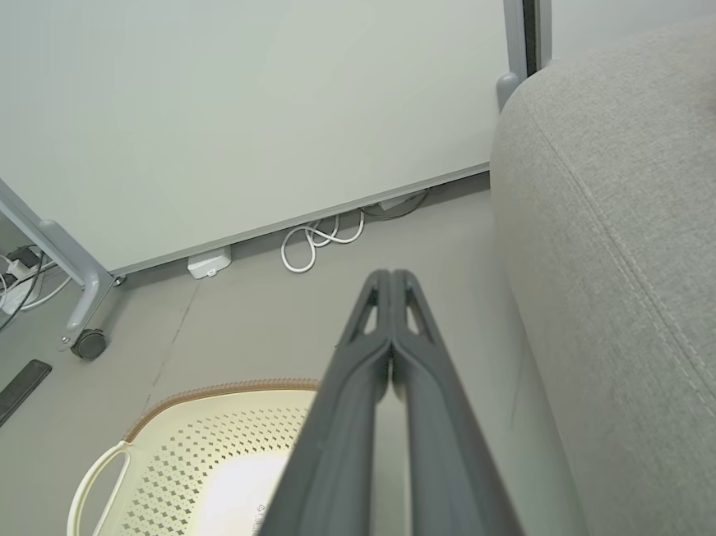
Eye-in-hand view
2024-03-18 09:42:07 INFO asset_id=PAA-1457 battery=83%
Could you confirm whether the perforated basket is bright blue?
The perforated basket is not bright blue; it is cream-coloured with a brownish rim.

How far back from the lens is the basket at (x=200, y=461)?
~55.0 cm

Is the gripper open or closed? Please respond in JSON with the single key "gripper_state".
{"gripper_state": "closed"}

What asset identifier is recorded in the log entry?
The asset identifier recorded in the log entry is PAA-1457.

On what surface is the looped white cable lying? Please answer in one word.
Floor

